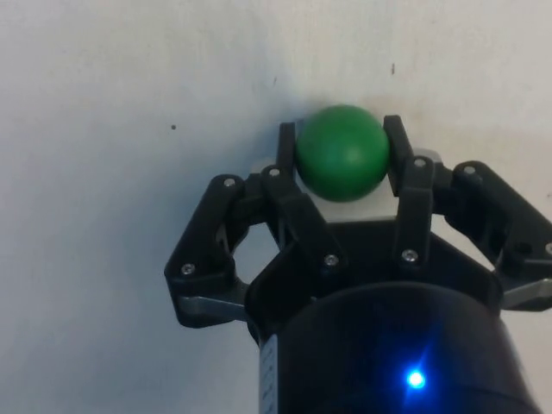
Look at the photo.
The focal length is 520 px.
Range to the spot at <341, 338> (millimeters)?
113 mm
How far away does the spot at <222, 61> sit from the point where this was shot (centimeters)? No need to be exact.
24 cm
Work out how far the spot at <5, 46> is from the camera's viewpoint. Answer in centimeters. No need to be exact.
23 cm
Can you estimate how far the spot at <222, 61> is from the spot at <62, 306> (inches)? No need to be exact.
7 in
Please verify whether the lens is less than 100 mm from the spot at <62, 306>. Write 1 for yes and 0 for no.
0
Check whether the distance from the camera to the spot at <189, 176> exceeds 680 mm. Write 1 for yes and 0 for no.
0
